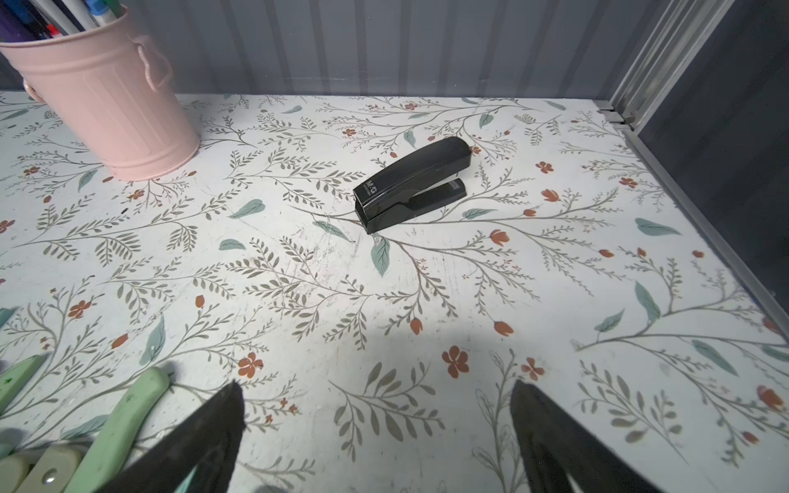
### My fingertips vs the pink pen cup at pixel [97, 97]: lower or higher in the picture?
lower

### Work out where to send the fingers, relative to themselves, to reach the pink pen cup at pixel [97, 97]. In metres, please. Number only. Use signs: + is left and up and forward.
+0.239, +0.086, +0.189

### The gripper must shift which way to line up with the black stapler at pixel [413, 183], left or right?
right

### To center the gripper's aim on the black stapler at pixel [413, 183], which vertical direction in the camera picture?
up

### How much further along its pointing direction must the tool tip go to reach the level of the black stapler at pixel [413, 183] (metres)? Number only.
0.154

